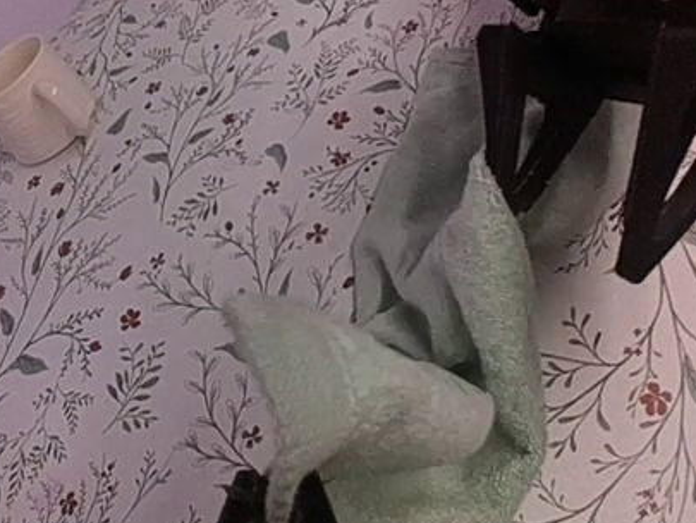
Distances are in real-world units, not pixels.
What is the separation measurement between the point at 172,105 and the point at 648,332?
39.7 cm

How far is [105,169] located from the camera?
1.488 ft

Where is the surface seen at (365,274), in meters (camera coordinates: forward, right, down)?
(0.332, 0.010, 0.007)

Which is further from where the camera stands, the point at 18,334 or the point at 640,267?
the point at 18,334

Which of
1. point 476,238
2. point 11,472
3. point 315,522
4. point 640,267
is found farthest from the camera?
point 11,472

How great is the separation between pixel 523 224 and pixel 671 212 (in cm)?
13.5

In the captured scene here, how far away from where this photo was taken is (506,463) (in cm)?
22.3

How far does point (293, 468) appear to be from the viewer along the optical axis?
8.7 centimetres

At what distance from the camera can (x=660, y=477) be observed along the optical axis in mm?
234

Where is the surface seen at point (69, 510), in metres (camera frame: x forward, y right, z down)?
(0.306, -0.162, 0.155)

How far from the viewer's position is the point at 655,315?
0.890 ft

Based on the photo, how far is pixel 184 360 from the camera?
0.339 m

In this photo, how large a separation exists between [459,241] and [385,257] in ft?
0.313

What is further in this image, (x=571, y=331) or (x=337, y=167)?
(x=337, y=167)

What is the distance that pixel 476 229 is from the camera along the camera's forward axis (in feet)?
0.744

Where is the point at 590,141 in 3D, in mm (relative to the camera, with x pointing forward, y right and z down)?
(302, 135, -63)

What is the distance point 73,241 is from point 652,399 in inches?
15.95

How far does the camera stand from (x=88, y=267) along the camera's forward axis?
0.402 m

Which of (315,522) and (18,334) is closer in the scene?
(315,522)

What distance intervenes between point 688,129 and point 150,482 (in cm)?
30.6

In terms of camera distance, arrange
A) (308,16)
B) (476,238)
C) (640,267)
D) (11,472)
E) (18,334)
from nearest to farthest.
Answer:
1. (640,267)
2. (476,238)
3. (11,472)
4. (18,334)
5. (308,16)

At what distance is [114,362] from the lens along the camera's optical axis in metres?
0.352

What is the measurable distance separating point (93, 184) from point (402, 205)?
0.869 feet
